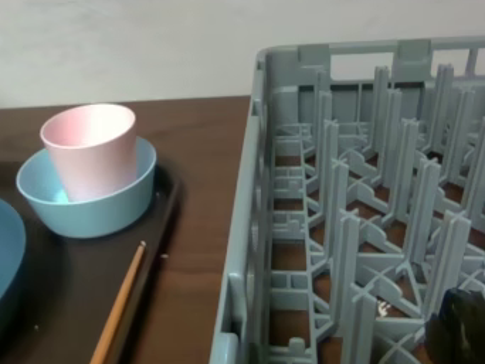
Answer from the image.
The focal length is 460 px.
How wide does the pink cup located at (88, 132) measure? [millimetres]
67 millimetres
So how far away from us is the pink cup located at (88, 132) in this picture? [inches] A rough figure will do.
15 inches
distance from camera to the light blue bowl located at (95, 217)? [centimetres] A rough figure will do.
36 centimetres
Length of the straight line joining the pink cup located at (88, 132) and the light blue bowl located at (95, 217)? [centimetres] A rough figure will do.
8 centimetres
